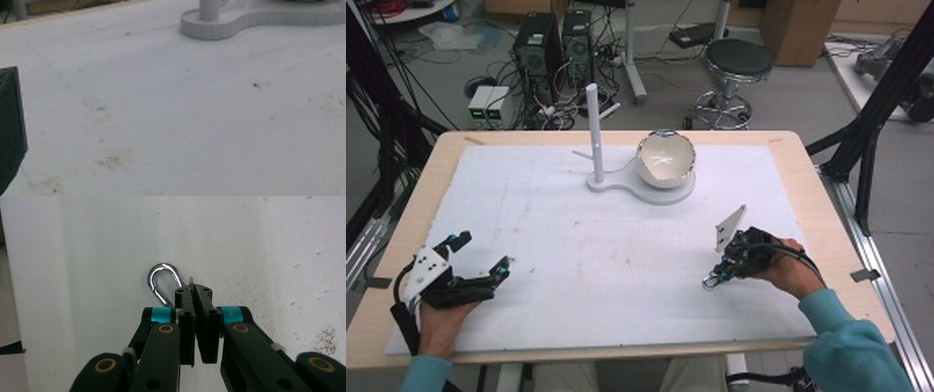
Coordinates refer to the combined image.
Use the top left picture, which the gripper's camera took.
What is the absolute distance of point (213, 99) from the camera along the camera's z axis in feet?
0.830

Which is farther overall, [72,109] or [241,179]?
[72,109]

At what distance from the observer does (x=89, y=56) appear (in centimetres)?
31.5

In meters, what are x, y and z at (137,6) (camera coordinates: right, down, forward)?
(-0.045, -0.115, 0.452)

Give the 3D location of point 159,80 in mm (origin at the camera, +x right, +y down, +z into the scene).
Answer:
(-10, -13, 278)

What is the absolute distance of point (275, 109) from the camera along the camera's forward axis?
9.53 inches

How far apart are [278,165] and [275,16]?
23.2cm

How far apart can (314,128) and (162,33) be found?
18.9 cm

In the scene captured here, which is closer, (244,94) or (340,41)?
(244,94)

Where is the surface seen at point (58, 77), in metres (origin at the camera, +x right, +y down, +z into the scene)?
(-0.087, -0.016, 0.280)

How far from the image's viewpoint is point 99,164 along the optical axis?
0.642ft

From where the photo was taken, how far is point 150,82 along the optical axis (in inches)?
10.78

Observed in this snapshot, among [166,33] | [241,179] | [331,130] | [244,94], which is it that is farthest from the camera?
[166,33]

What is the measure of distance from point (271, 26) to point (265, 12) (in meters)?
0.016

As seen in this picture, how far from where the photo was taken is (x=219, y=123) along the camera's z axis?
229 millimetres

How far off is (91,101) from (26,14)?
1.681 meters

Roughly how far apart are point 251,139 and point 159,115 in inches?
2.32

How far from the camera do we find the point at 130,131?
0.724 feet

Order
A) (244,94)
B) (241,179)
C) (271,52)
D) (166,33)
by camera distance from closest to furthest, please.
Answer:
1. (241,179)
2. (244,94)
3. (271,52)
4. (166,33)

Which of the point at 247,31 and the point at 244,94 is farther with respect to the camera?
the point at 247,31

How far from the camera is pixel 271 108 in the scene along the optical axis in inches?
9.64

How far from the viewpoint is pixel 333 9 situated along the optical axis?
39.3 centimetres

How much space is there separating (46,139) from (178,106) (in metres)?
0.084
